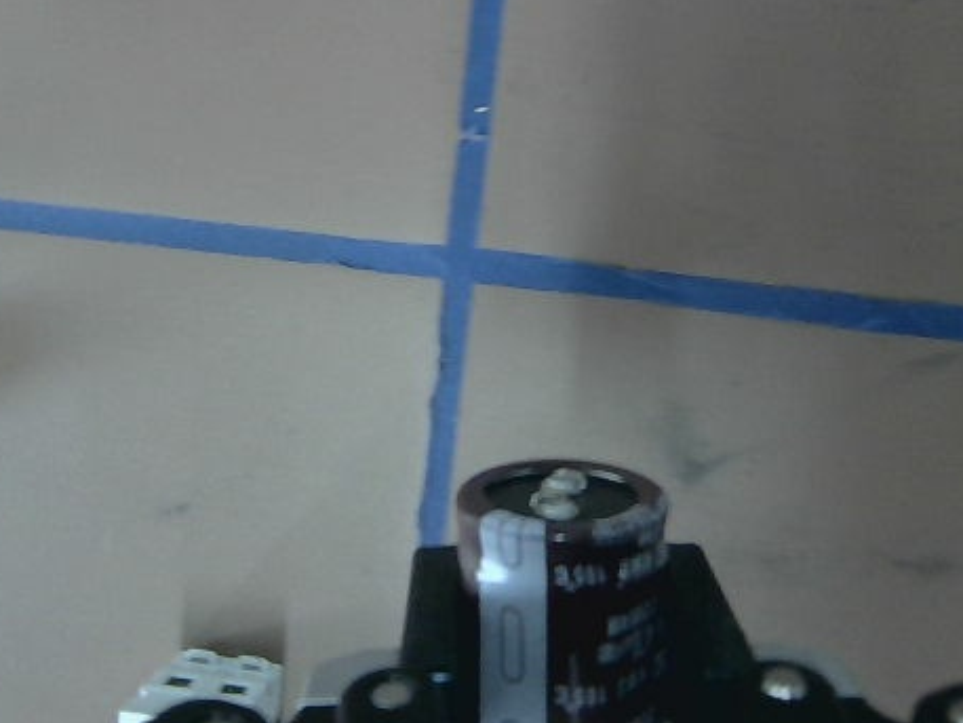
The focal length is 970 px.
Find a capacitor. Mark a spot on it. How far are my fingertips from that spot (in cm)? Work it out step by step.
Where the fingertips would meet: pixel (555, 606), depth ≈ 16.0 cm
Capacitor: pixel (561, 546), depth ≈ 12.6 cm
Ahead = object depth - fingertip depth = 12.6 - 16.0 = -3.4 cm
Right of the fingertips ≈ -0.2 cm
Down from the fingertips ≈ -2.0 cm
Straight-line distance = sqrt(ahead^2 + right^2 + down^2) = sqrt((-3.4)^2 + (-0.2)^2 + (-2.0)^2) = 3.9 cm
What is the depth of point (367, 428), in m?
0.31
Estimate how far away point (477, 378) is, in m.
0.31
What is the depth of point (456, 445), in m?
0.31
